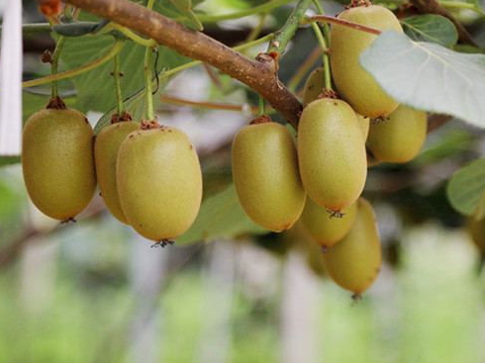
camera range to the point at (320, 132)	635 mm
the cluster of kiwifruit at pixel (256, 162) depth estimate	653 mm
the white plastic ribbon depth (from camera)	540 mm
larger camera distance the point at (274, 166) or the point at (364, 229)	The point at (364, 229)
